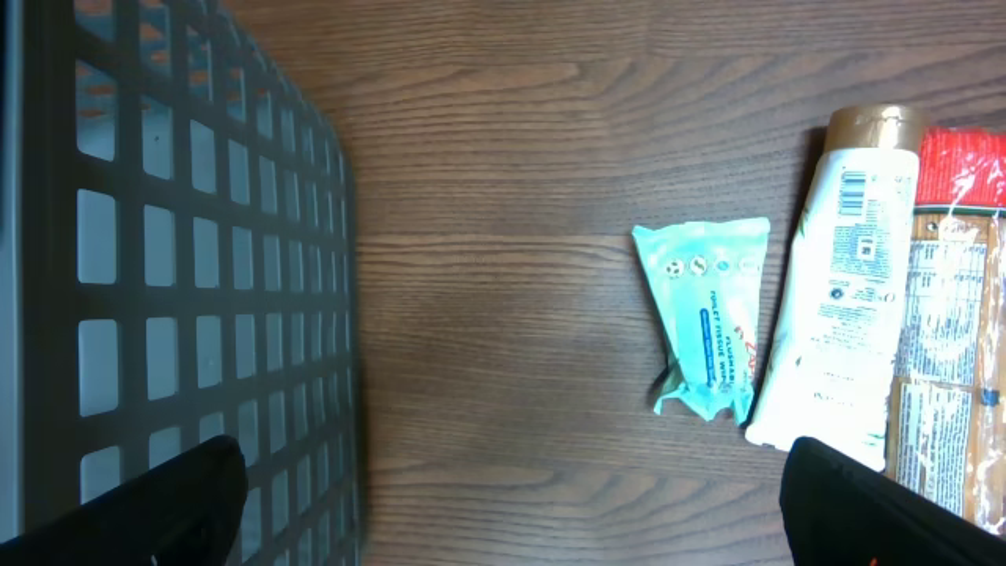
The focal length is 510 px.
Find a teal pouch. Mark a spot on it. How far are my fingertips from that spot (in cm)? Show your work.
Where the fingertips would meet: at (500, 465), depth ≈ 9.5 cm
Teal pouch: at (700, 257), depth ≈ 31.5 cm
Ahead = object depth - fingertip depth = 31.5 - 9.5 = 22.0 cm
Right of the fingertips ≈ 12.1 cm
Down from the fingertips ≈ -5.1 cm
Total distance = √(ahead² + right² + down²) = √(22.0² + 12.1² + (-5.1)²) = 25.6 cm
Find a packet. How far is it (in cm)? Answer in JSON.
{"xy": [945, 426], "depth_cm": 28.7}
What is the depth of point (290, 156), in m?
0.269
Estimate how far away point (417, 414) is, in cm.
37.0
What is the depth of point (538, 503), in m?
0.355
